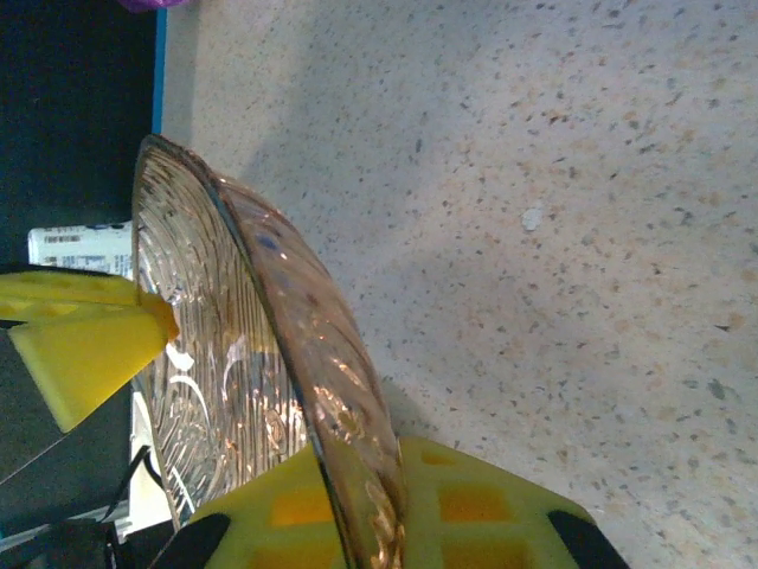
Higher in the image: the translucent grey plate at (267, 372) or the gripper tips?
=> the translucent grey plate at (267, 372)
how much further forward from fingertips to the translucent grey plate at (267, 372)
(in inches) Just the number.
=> 1.8
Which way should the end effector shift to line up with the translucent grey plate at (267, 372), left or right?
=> left
